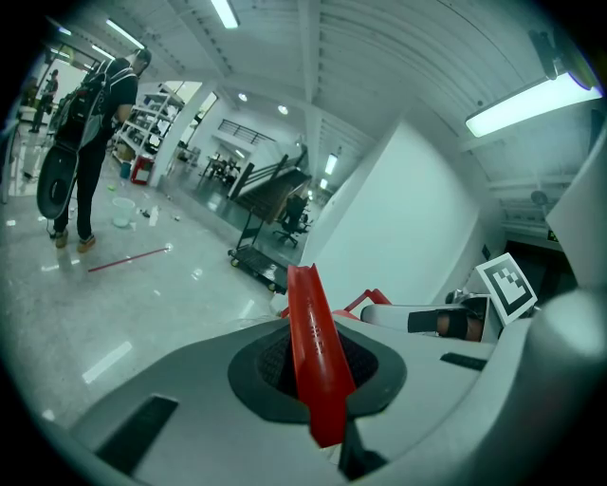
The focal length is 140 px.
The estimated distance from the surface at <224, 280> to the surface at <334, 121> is 3.1 m.
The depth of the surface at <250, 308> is 1.3 m.
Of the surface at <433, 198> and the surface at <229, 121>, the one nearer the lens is the surface at <433, 198>.
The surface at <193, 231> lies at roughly 1.8 m from the camera.
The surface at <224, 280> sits 1.5 m from the camera.
